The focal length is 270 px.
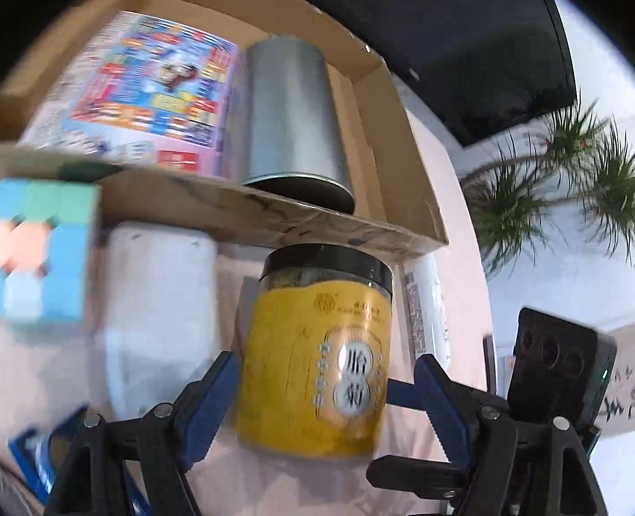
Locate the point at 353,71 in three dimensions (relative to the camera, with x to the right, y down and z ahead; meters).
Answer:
(0.058, -0.315, 0.379)

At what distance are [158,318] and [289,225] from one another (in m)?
0.09

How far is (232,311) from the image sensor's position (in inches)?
6.22

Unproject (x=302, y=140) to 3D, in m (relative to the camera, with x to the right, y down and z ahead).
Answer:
(-0.009, -0.064, 0.138)

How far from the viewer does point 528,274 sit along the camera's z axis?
4.189 feet

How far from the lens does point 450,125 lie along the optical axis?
940mm

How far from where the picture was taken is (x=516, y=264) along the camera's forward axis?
1323 millimetres

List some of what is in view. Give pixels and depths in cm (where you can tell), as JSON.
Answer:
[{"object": "pastel cube puzzle", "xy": [32, 249]}, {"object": "grey metal can", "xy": [293, 117], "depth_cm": 14.3}, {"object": "potted plant", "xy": [563, 179]}, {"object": "colourful box", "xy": [152, 90], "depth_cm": 11.8}, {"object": "black lid", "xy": [328, 261], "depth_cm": 11.8}]

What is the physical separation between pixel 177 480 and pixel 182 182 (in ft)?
0.33

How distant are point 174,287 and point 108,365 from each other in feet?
0.16

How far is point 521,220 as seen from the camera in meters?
1.03

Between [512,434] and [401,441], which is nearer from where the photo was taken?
[512,434]

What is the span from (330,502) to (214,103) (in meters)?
0.31

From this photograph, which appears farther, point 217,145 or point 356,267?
point 217,145

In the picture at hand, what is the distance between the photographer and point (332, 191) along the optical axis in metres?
0.14

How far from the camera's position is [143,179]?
0.09 m

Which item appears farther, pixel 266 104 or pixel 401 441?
pixel 401 441

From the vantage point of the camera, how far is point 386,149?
335 mm
